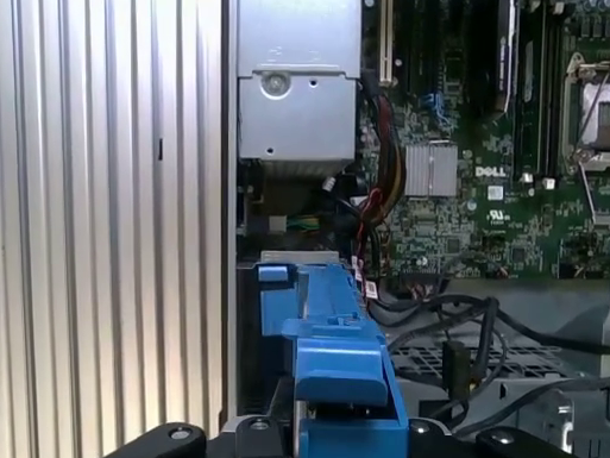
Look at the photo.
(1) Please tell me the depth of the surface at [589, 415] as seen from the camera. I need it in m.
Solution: 0.339 metres
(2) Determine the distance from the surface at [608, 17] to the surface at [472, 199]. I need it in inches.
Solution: 7.7 inches
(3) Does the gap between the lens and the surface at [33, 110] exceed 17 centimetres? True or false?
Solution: true
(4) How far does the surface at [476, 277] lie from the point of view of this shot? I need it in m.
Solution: 0.421 metres
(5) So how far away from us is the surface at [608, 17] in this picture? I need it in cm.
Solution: 41.9 centimetres
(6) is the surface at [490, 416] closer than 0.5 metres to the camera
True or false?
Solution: true
